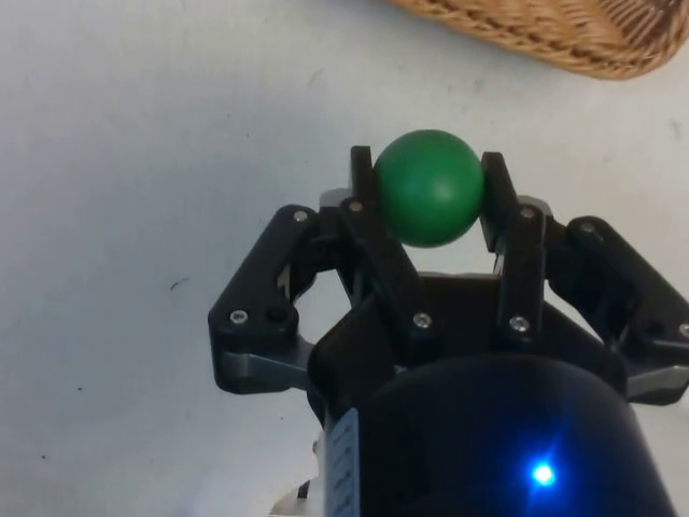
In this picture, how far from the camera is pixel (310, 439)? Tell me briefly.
Roughly 0.550m from the viewpoint.
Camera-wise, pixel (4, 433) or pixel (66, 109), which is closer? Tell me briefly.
Pixel (66, 109) is closer to the camera.
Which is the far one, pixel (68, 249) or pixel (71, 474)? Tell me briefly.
Pixel (71, 474) is farther.
